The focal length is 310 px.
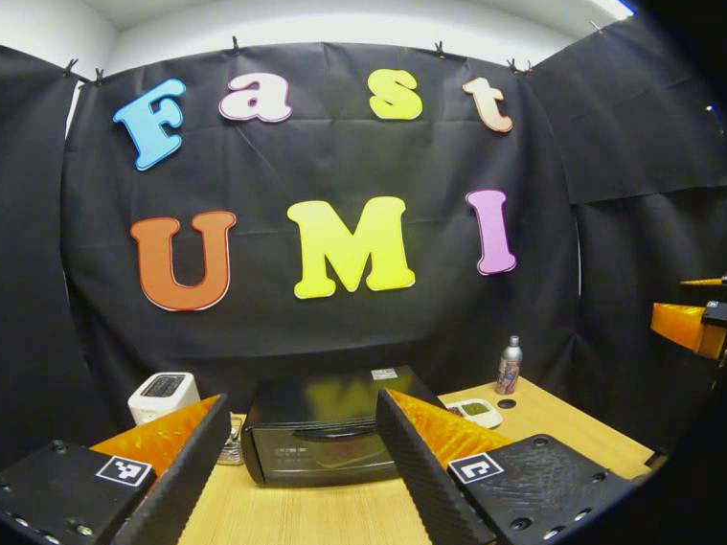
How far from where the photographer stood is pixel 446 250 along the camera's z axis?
2.830ft

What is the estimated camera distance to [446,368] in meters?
0.853

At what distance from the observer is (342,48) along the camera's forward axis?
794mm

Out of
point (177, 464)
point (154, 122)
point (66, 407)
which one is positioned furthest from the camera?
point (154, 122)

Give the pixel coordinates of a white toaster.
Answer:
[163,396]

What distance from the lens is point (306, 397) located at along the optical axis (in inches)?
18.75

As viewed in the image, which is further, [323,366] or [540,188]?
[540,188]

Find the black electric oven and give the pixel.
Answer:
(323, 438)

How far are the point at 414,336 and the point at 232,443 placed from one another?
21.92 inches

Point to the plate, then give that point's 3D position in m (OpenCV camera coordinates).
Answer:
[476, 411], at (0.279, 0.361, 0.615)

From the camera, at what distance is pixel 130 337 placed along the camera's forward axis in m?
0.640

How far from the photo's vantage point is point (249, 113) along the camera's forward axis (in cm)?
73.9

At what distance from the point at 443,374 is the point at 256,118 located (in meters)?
1.016

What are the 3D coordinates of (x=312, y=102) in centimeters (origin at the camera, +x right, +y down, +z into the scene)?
(-12.9, -58.0, 78.2)

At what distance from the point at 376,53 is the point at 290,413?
121.7 cm

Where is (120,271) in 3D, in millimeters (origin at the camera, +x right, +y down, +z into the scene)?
(-647, 0, 632)

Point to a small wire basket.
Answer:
(234, 441)

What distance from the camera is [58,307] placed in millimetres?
491

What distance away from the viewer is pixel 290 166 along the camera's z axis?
0.775m

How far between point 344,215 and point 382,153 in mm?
248

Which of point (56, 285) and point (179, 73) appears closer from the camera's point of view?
point (56, 285)
